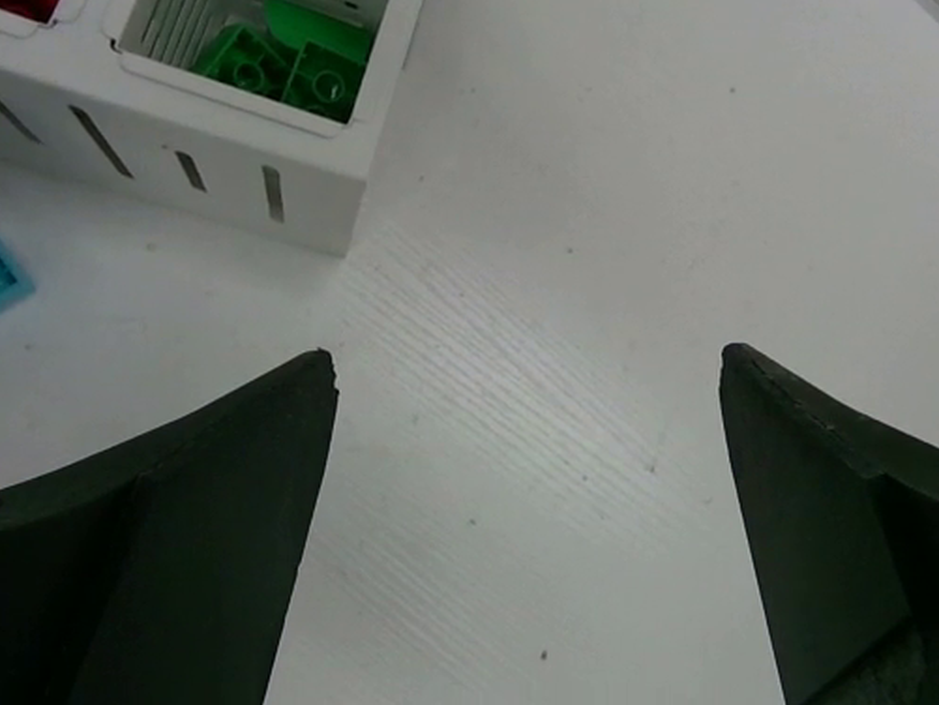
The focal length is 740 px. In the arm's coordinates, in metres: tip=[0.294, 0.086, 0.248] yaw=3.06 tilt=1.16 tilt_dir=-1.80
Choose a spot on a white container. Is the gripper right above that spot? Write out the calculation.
White container: pixel (353, 197)
Where the gripper would land: (391, 425)
Gap right in the picture ≈ -0.031 m
Gap up in the picture ≈ 0.073 m
Picture right, in the arm's axes = (cos(yaw), sin(yaw)) = (cos(3.06), sin(3.06)) = (-0.997, 0.082)
Picture up, in the arm's axes = (-sin(yaw), cos(yaw)) = (-0.082, -0.997)
Move = gap right * picture right + gap up * picture up = -0.031 * (-0.997, 0.082) + 0.073 * (-0.082, -0.997) = (0.025, -0.075) m
New position = tip + move = (0.294, 0.086) + (0.025, -0.075) = (0.319, 0.011) m
Distance to move = sqrt(0.025^2 + (-0.075)^2) = 0.079 m
Lined up (within 0.02 m)? 0.079 >= 0.02, so no
